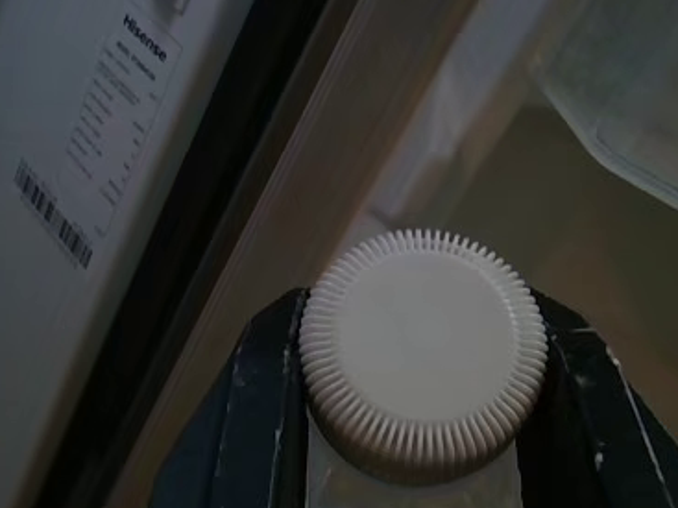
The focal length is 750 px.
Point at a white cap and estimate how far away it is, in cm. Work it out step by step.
Pixel: (423, 331)
Endpoints: (423, 231), (423, 483)
Size in the image = 483 − 231 = 252 px
Physical size ≈ 3.0 cm
Depth = focal length × physical size / size in the image = 750 × 3.0 / 252 = 8.9 cm
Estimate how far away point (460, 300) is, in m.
0.087
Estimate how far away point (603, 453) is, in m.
0.072
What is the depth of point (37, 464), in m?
0.398
